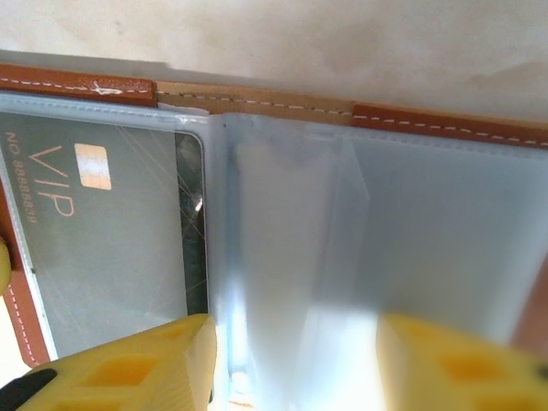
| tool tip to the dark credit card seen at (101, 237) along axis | 1.4 cm. |
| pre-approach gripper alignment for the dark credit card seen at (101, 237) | 5.3 cm left, then 2.0 cm up. |
